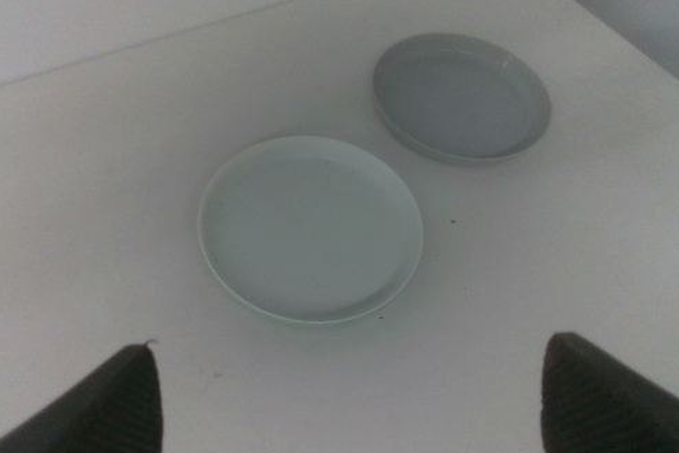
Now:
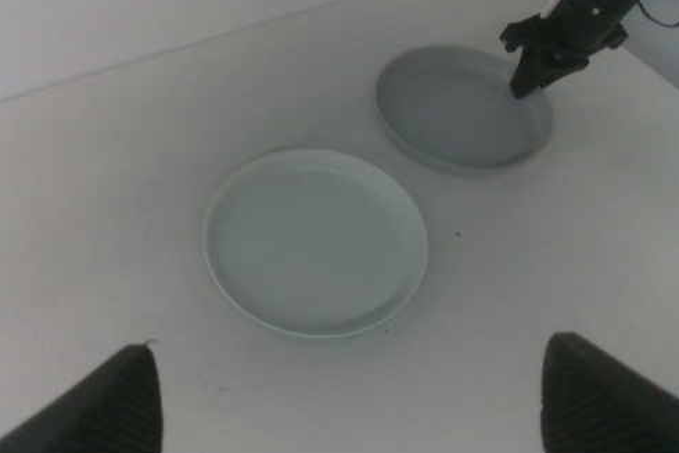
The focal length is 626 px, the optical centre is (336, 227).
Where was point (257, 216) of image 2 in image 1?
[252, 203]
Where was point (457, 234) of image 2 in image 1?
[453, 222]
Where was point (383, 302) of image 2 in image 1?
[378, 289]
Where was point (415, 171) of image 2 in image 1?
[411, 158]
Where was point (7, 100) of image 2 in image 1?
[2, 86]
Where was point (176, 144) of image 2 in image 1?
[172, 131]
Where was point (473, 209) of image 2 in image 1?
[468, 197]
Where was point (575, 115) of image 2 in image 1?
[572, 104]
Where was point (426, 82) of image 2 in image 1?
[422, 70]
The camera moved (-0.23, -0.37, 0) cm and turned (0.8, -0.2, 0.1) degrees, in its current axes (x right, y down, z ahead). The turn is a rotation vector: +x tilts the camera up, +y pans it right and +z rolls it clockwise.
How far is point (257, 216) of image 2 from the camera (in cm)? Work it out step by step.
In image 1: (252, 203)
Lens distortion: small
Corrected for the turn = (252, 203) rotated by (-0.8, 0.2, -0.1) degrees = (254, 212)
Disparity in y = 212 - 216 = -4 px, too small to triangulate
Depth by eye ≈ 54.6 cm
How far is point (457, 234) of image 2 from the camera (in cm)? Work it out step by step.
In image 1: (453, 222)
Lens distortion: small
Corrected for the turn = (453, 222) rotated by (-0.8, 0.2, -0.1) degrees = (455, 231)
Disparity in y = 231 - 234 = -3 px, too small to triangulate
Depth by eye ≈ 55.9 cm
